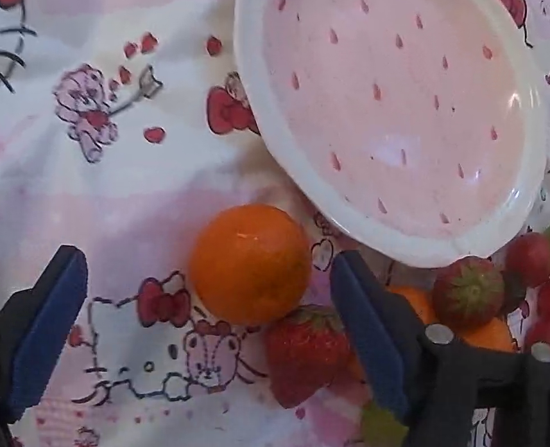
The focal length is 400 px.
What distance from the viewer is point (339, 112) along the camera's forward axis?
18.6 centimetres

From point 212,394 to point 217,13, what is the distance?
0.539 ft

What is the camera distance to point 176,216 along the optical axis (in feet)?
0.462

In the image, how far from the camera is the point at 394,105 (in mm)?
197

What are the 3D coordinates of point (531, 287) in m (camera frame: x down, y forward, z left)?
(0.045, 0.197, -0.153)

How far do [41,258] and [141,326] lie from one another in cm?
4.4

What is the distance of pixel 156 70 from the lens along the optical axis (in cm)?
15.5

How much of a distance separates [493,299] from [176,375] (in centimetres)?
12.9

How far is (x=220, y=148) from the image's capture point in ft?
0.505

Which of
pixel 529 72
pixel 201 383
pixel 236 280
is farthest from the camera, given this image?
pixel 529 72

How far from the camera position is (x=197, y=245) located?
134 millimetres

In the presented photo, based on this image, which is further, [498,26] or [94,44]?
[498,26]

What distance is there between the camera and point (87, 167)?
0.132 meters

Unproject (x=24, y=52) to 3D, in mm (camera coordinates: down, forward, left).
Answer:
(-73, 136, 109)

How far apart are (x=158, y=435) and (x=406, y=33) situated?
24.0 centimetres

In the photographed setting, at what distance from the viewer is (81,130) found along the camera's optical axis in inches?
5.38

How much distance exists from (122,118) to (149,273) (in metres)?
0.065

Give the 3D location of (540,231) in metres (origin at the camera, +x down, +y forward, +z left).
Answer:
(0.014, 0.216, -0.174)

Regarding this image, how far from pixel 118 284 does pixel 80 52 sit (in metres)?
0.104

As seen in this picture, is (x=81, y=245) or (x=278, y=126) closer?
(x=81, y=245)

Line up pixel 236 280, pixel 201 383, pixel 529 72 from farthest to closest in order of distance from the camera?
pixel 529 72
pixel 201 383
pixel 236 280

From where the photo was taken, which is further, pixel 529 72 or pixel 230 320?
pixel 529 72

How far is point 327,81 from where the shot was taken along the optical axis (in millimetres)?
186
